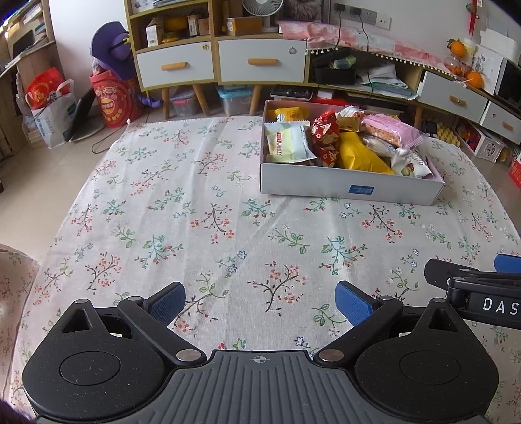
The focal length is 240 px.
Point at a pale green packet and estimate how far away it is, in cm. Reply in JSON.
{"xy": [287, 145], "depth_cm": 28.9}
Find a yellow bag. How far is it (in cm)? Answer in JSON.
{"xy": [358, 155], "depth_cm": 28.3}
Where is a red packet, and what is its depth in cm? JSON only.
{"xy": [326, 130], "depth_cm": 28.5}
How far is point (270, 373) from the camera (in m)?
0.054
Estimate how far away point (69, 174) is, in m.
0.907
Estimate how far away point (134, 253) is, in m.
0.250
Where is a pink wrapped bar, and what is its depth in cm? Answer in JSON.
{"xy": [391, 129], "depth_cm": 28.5}
